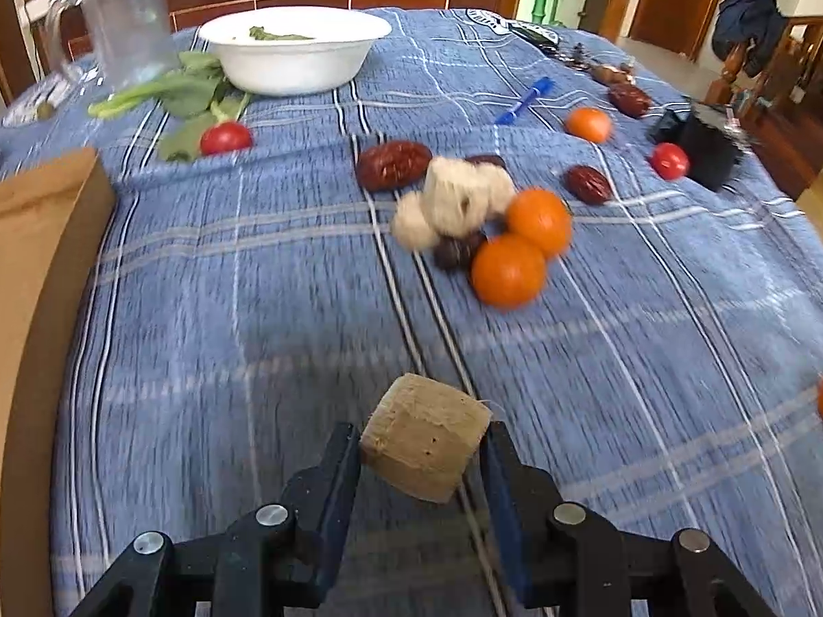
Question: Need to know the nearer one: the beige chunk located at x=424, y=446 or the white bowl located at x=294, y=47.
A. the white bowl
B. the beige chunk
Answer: B

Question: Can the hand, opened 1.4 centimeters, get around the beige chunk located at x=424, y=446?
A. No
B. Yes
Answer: A

